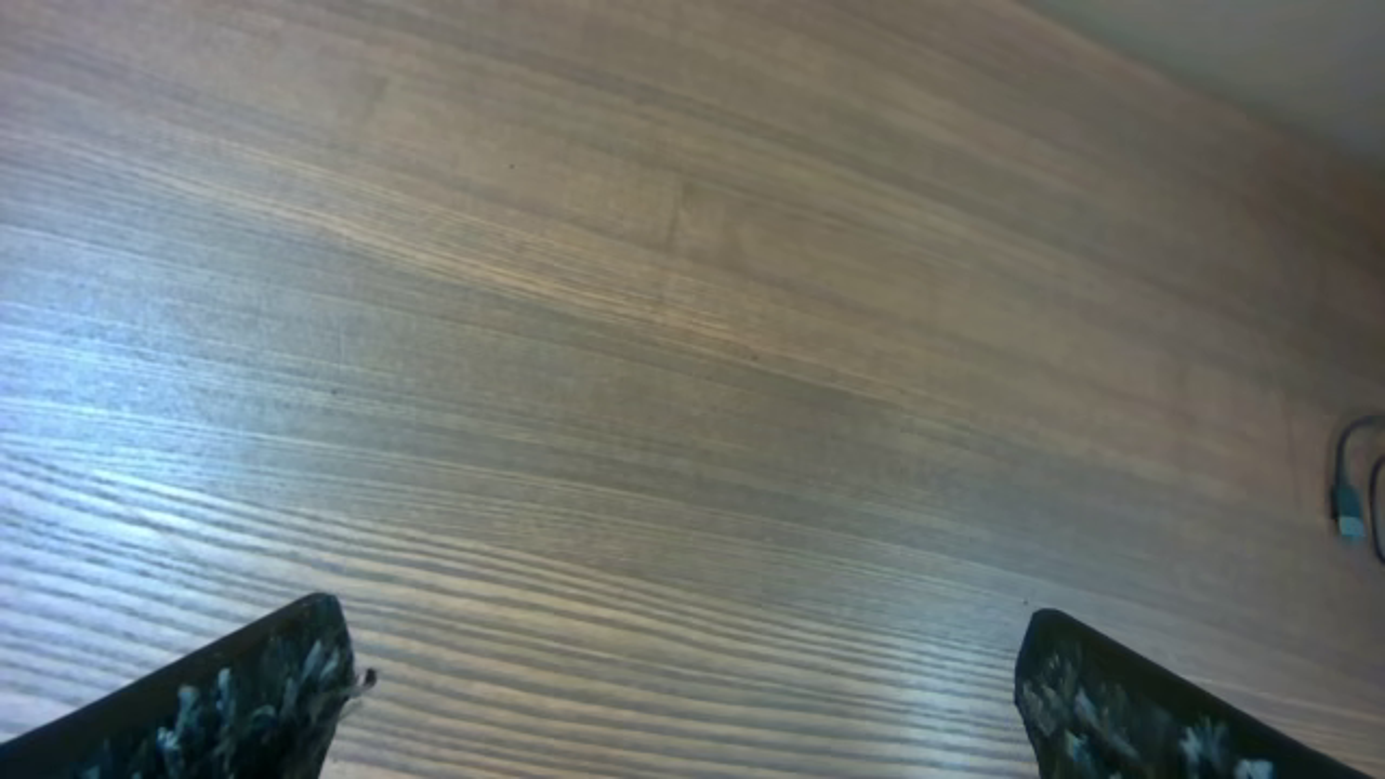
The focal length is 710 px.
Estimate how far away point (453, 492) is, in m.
0.305
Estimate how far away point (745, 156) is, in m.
0.421
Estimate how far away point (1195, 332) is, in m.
0.510
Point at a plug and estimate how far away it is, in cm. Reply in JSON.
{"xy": [1344, 496], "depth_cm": 50.4}
